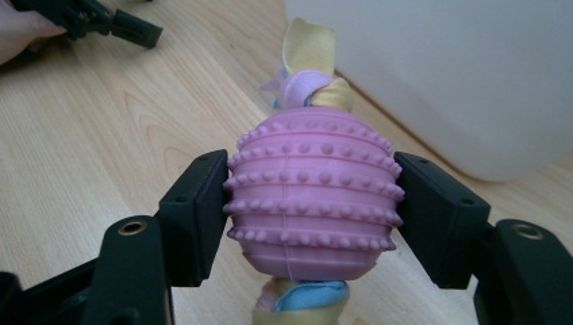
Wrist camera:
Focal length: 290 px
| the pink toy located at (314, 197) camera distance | 7.3 centimetres |
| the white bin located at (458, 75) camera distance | 16.0 centimetres |
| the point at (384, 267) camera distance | 18.7 centimetres |
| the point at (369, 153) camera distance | 7.9 centimetres |
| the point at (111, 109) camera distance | 25.7 centimetres |
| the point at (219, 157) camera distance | 9.2 centimetres |
